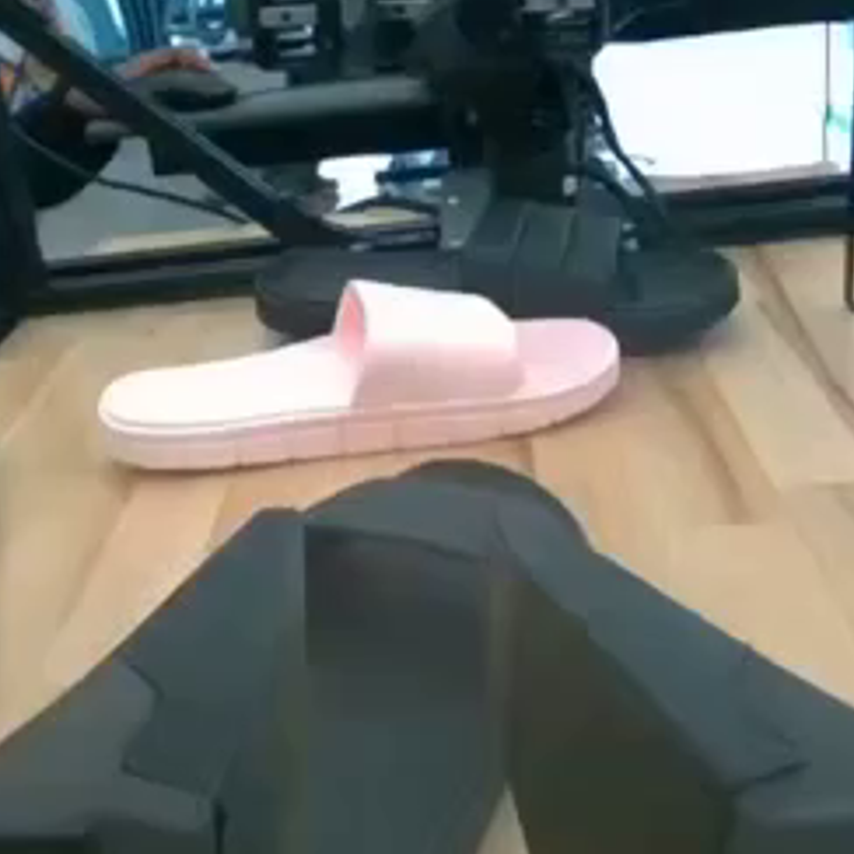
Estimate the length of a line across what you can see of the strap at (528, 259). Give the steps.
Real size ≈ 7.9 cm
Endpoints: (463, 255), (617, 265)
Size in pixels = √((617 − 463)² + (265 − 255)²) = 154 px
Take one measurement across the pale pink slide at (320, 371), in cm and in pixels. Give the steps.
Real size ≈ 25.2 cm
Endpoints: (108, 392), (616, 343)
Size in pixels = √((616 − 108)² + (392 − 343)²) = 510 px
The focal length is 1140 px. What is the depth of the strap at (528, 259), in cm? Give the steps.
Distance from the camera = focal length × real size / size in pixels = 1140 × 7.9 / 154 = 58.5 cm
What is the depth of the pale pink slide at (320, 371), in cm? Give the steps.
Distance from the camera = focal length × real size / size in pixels = 1140 × 25.2 / 510 = 56.3 cm
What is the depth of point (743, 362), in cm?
57.1
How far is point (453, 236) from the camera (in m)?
0.746
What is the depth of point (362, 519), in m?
0.359
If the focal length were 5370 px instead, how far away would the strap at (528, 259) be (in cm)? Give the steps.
Distance from the camera = focal length × real size / size in pixels = 5370 × 7.9 / 154 = 275.5 cm
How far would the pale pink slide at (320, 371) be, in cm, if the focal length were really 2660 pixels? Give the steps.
Distance from the camera = focal length × real size / size in pixels = 2660 × 25.2 / 510 = 131.4 cm
